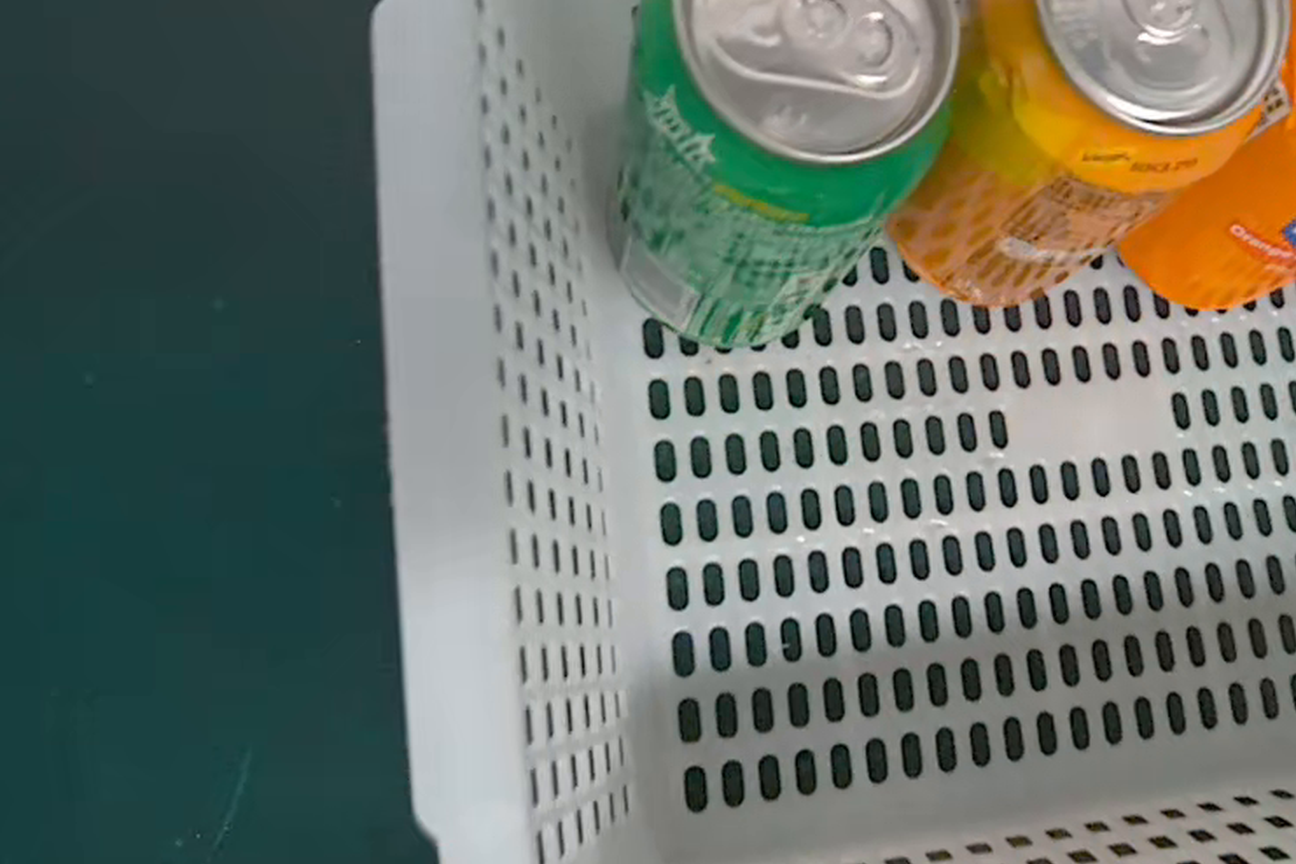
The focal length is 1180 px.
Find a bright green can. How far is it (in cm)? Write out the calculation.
Pixel: (798, 18)
Opposite edges: (627, 93), (943, 133)
Apparent size = sqrt((943 - 627)^2 + (133 - 93)^2) = 319 px
True size ≈ 5.9 cm
Distance = focal length * true size / apparent size = 1180 * 5.9 / 319 = 21.8 cm
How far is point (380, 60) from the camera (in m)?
0.216
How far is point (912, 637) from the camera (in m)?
0.312
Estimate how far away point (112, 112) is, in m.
0.305
